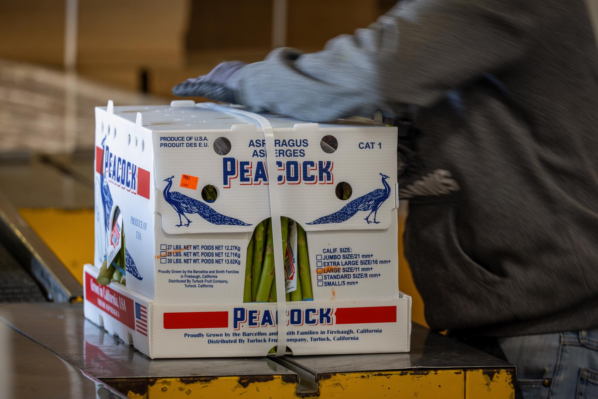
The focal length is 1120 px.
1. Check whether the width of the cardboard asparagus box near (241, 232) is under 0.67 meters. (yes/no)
yes
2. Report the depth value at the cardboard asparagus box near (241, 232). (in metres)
1.49 meters
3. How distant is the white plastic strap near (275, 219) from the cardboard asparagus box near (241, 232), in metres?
0.05 meters
